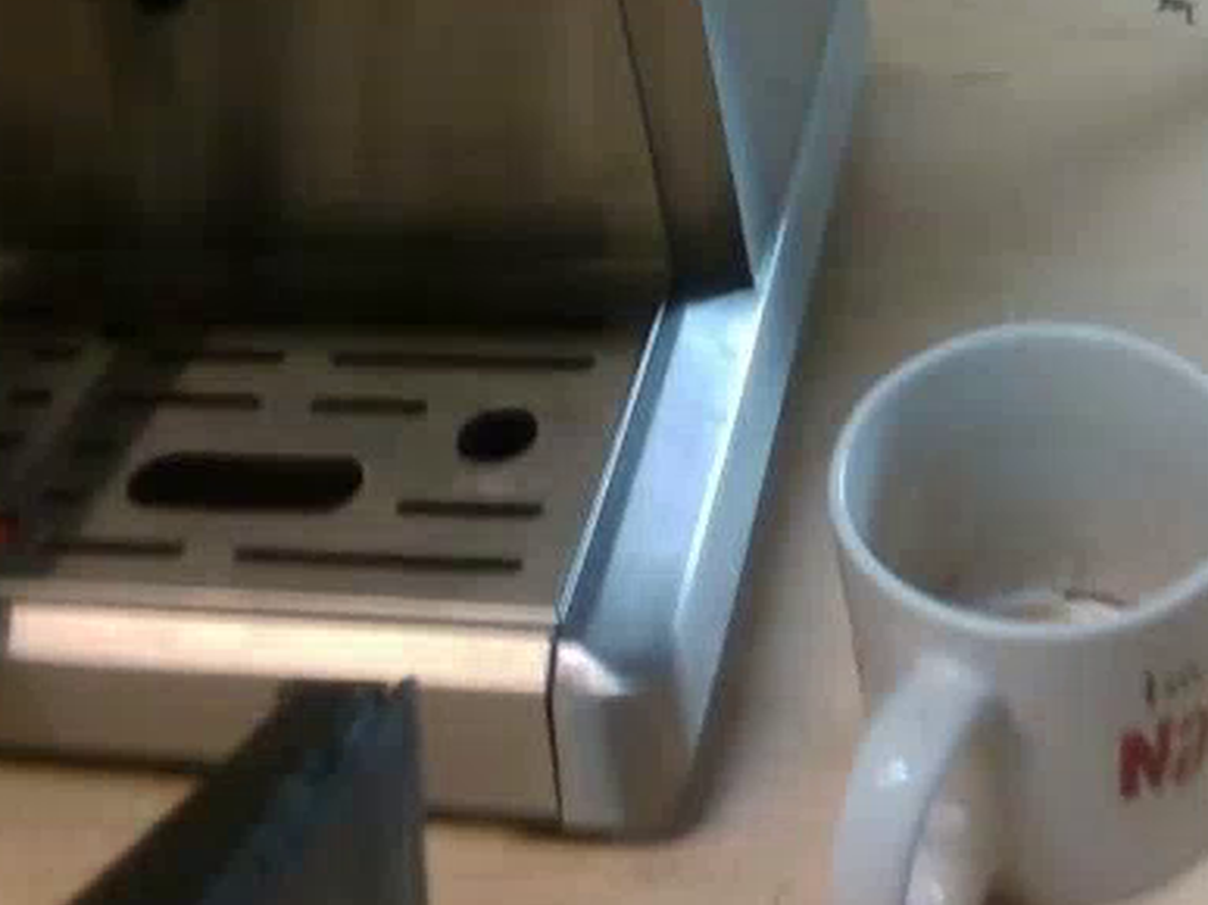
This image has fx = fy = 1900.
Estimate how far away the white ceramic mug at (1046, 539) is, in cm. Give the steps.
Physical size ~ 11.9 cm
Edges: (1045, 325), (1050, 903)
Size in pixels = sqrt((1050 - 1045)**2 + (903 - 325)**2) = 578 px
Distance = focal length * physical size / size in pixels = 1900 * 11.9 / 578 = 39.1 cm
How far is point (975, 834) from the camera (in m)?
0.378
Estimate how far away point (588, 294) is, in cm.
47.4
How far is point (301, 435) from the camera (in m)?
0.449
